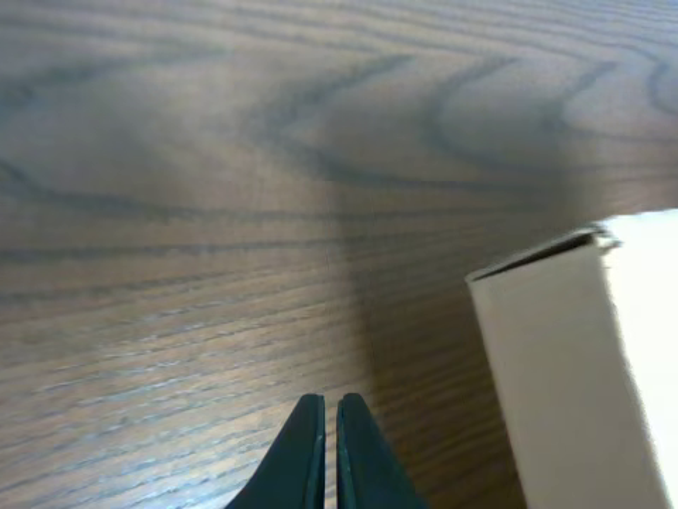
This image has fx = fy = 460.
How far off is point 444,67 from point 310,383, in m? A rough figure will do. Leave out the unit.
0.19
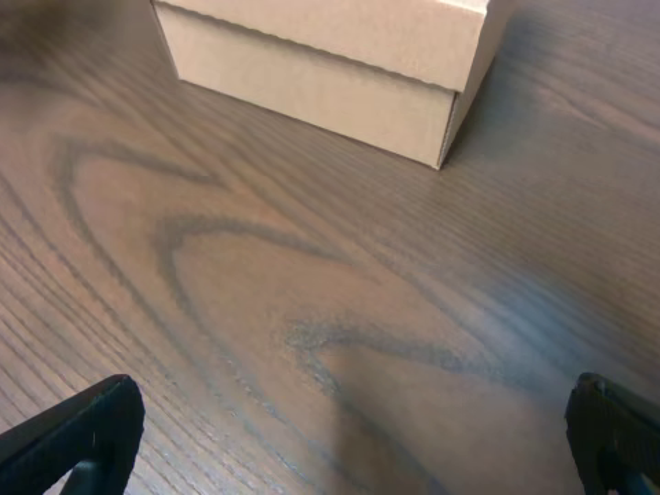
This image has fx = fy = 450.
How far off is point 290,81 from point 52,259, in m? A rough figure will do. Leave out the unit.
0.16
